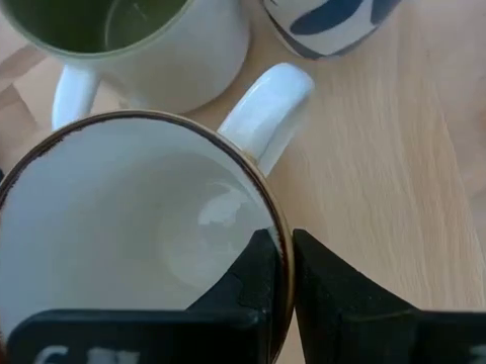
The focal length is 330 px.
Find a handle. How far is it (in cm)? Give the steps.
Pixel: (76, 91)
Endpoints: (55, 96), (91, 105)
Apparent size = √((91 − 55)² + (105 − 96)²) = 37 px
Real size ≈ 1.5 cm
Depth = focal length × real size ÷ apparent size = 330 × 1.5 ÷ 37 = 13.4 cm
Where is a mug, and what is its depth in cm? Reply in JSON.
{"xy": [130, 207], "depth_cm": 13.5}
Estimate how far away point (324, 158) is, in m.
0.210
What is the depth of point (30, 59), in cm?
27.3
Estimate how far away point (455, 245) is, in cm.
20.1
